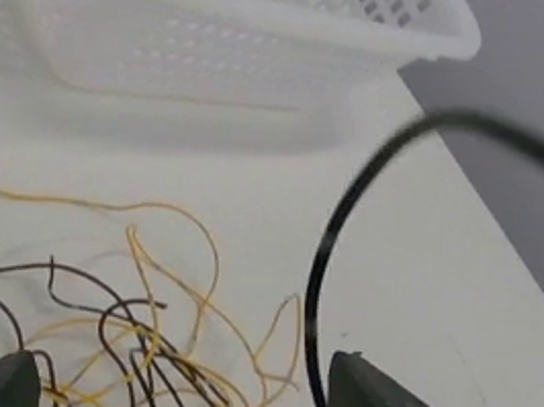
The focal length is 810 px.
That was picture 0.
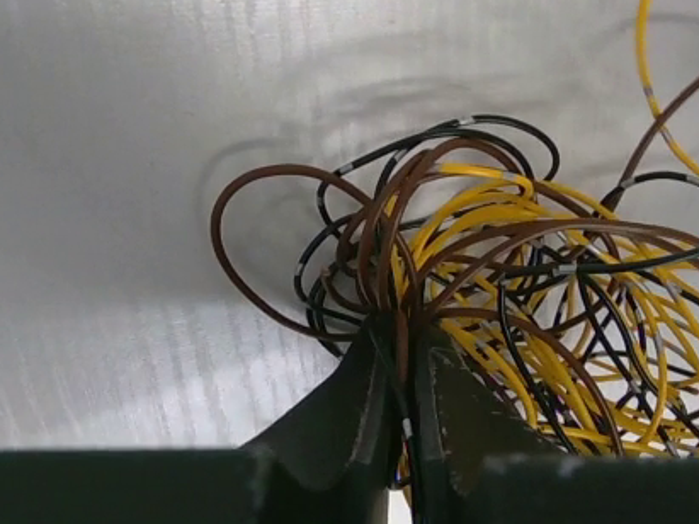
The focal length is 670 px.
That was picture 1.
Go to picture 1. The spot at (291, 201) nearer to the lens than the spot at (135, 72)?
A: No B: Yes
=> A
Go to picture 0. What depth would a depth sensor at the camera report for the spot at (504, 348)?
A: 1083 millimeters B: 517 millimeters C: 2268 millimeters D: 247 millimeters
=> B
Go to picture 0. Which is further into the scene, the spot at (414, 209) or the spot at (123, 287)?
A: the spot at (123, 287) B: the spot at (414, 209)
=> B
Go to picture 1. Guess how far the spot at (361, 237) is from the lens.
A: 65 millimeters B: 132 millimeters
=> B
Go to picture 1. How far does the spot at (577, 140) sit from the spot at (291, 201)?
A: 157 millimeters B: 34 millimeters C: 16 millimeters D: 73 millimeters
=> D
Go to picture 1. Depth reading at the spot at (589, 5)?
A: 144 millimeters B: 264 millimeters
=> A
